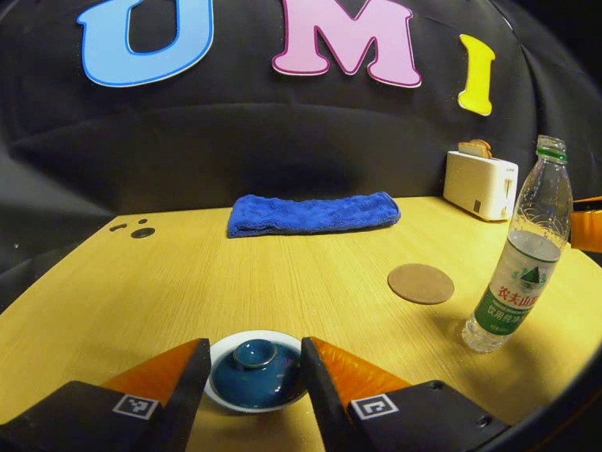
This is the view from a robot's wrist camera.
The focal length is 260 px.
Question: Report the point-to-point distance between the spot at (357, 290) and the teacup lid at pixel (255, 374).
Answer: Roughly 19.9 centimetres.

Question: Find how much deeper the spot at (97, 165) is than the teacup lid at pixel (255, 374) in this image.
Answer: Roughly 30.6 centimetres.

Question: Distance of the worktop at pixel (186, 286) from the lens?
Answer: Roughly 29.9 centimetres.

Question: What's the camera's distance to the spot at (343, 335)?
Answer: Roughly 22.6 centimetres.

